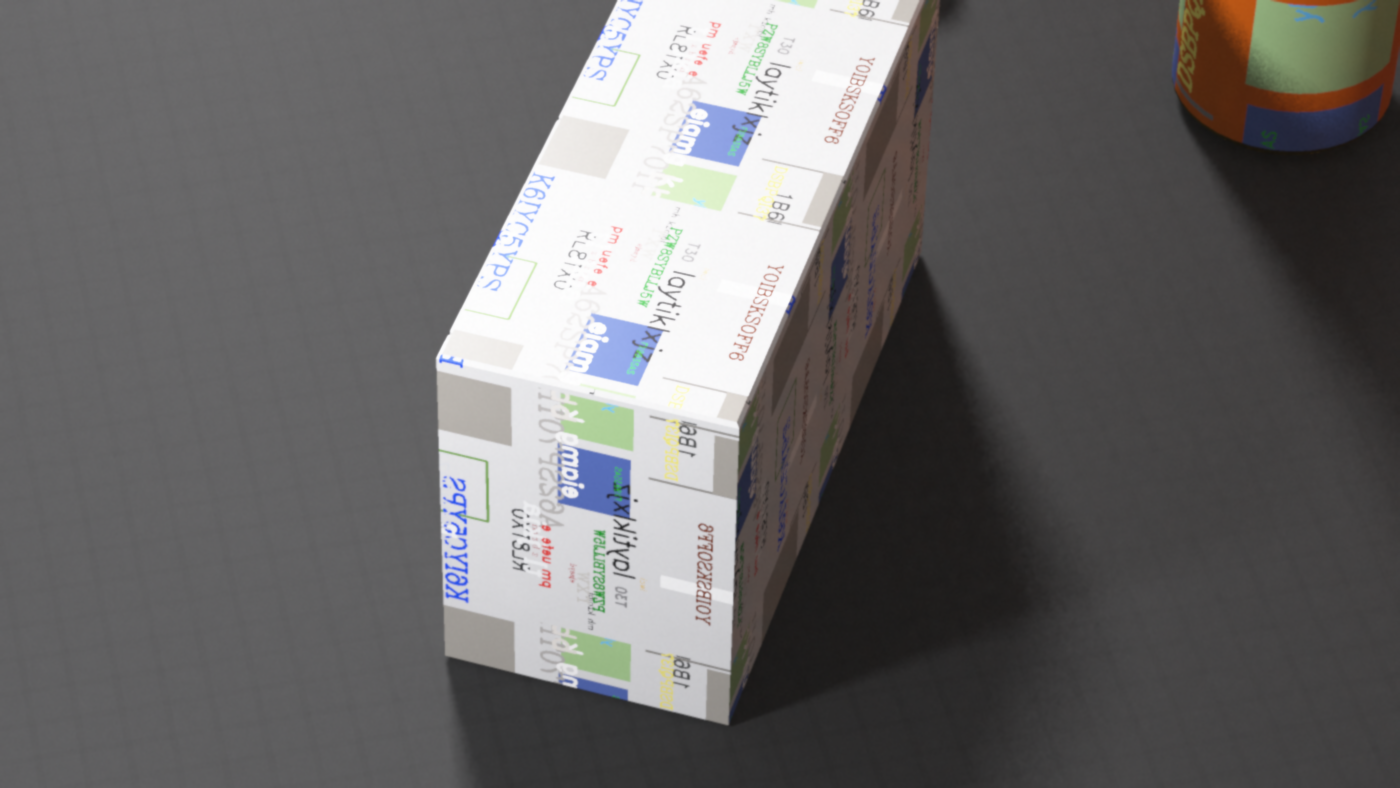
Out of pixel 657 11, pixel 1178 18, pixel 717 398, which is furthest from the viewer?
pixel 1178 18

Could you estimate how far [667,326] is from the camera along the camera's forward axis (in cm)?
90.9

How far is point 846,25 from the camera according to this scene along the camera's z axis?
0.977 m

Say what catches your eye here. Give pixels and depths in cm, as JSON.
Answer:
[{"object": "box", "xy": [679, 340], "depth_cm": 90.6}]

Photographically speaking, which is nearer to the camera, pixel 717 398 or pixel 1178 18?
pixel 717 398

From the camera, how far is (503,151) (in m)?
1.080

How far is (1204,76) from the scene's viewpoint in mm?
1076

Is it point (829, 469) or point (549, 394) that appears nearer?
point (549, 394)

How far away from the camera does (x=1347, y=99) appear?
107.1 cm

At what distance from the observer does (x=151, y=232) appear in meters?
1.057

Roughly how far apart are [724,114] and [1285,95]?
0.569ft

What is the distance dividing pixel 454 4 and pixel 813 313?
213 millimetres

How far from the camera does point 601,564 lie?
3.048ft

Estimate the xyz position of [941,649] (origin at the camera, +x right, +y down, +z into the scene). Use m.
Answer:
(0.052, 0.055, 0.969)

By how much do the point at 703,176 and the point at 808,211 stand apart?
0.024 meters

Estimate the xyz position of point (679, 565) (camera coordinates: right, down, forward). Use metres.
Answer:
(-0.004, 0.035, 0.922)

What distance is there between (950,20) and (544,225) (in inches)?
8.59

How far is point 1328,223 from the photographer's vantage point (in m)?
1.068
